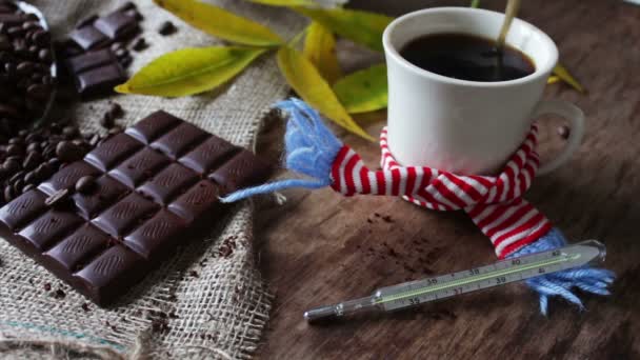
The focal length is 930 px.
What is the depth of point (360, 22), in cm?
50.8
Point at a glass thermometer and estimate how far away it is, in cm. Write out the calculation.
Position in the image: (466, 280)
Endpoints: (304, 316), (605, 248)
Span in pixels = √((605 - 304)² + (316 - 248)²) = 309 px
Actual span ≈ 12.7 cm
Distance = focal length · actual span / span in pixels = 930 · 12.7 / 309 = 38.2 cm
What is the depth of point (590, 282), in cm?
38.3
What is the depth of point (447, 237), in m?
0.414
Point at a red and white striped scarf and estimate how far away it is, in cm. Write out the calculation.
Position in the image: (456, 191)
Endpoints: (332, 167), (546, 218)
Span in pixels = √((546 - 332)² + (218 - 167)²) = 220 px
Actual span ≈ 9.6 cm
Distance = focal length · actual span / span in pixels = 930 · 9.6 / 220 = 40.6 cm
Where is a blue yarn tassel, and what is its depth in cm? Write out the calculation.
Position in the image: (301, 152)
Endpoints: (234, 201), (321, 119)
Span in pixels = √((321 - 234)² + (201 - 119)²) = 120 px
Actual span ≈ 5.2 cm
Distance = focal length · actual span / span in pixels = 930 · 5.2 / 120 = 40.3 cm
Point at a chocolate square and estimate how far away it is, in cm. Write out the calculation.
Position in the image: (124, 215)
Endpoints: (99, 227), (152, 202)
Span in pixels = √((152 - 99)² + (227 - 202)²) = 59 px
Actual span ≈ 2.6 cm
Distance = focal length · actual span / span in pixels = 930 · 2.6 / 59 = 41.0 cm
